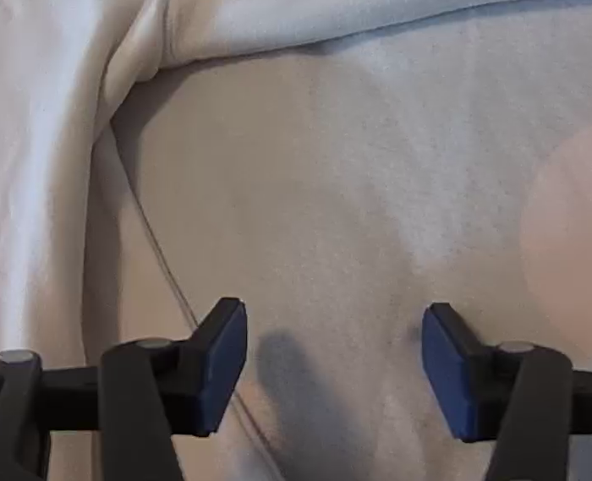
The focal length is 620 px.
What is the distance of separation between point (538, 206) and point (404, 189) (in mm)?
40

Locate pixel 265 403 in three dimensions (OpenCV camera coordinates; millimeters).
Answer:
(-9, 46, 175)

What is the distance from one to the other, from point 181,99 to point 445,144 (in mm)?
105

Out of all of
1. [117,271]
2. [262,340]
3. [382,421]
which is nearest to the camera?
[382,421]

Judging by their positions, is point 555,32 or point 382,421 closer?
point 382,421

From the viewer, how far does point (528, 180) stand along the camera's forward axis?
171 mm

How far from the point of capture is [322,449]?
0.165 metres

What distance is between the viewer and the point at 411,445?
156 millimetres

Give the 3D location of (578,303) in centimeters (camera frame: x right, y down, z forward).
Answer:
(7.3, 1.8, 15.3)

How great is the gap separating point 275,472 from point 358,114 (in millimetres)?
114

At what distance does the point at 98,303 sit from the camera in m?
0.209

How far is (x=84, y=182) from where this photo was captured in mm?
207

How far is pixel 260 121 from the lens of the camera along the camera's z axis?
0.217 meters

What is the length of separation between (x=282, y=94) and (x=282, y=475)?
0.127 m

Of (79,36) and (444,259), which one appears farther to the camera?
(79,36)

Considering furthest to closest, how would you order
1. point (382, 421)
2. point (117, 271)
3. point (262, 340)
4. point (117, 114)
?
1. point (117, 114)
2. point (117, 271)
3. point (262, 340)
4. point (382, 421)

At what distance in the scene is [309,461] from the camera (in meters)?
0.165

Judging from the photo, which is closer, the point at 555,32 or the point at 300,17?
the point at 555,32

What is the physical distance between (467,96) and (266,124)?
2.71 inches

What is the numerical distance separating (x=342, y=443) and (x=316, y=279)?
4.9cm

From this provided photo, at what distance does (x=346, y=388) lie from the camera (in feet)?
0.553

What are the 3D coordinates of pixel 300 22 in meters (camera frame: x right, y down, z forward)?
(0.001, -0.076, 0.214)

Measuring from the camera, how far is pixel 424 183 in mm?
184
